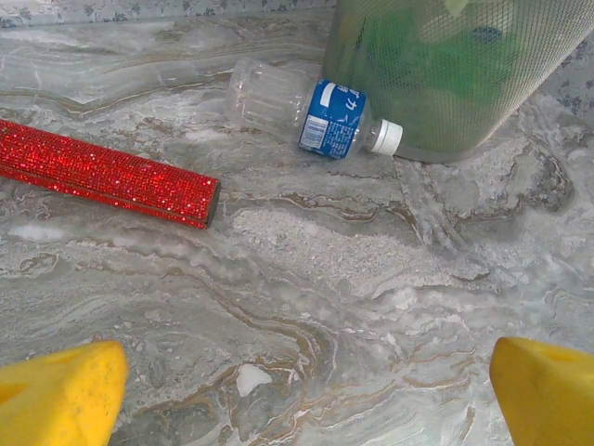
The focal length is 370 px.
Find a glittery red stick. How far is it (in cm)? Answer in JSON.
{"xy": [65, 164], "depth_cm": 24.4}
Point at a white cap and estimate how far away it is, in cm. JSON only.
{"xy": [391, 134], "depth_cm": 33.1}
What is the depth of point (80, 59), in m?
0.361
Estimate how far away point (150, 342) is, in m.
0.228
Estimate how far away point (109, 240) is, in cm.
26.0
